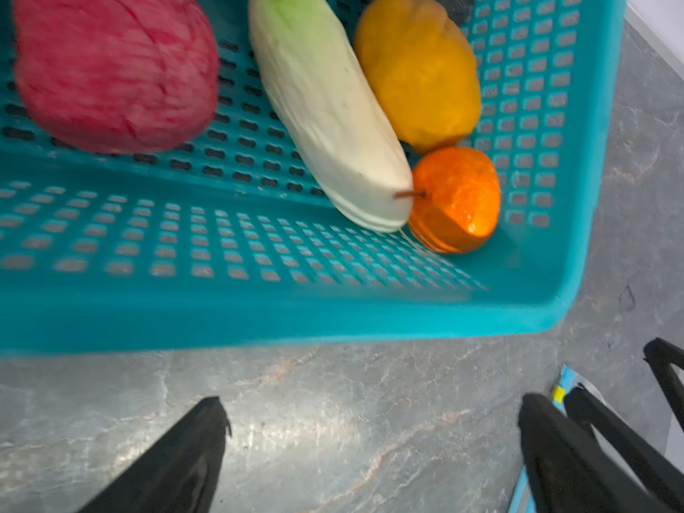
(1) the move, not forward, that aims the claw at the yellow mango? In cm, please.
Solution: right by 3.0 cm, up by 7.9 cm
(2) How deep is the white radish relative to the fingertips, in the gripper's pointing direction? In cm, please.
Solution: 10.7 cm
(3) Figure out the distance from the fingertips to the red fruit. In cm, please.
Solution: 13.1 cm
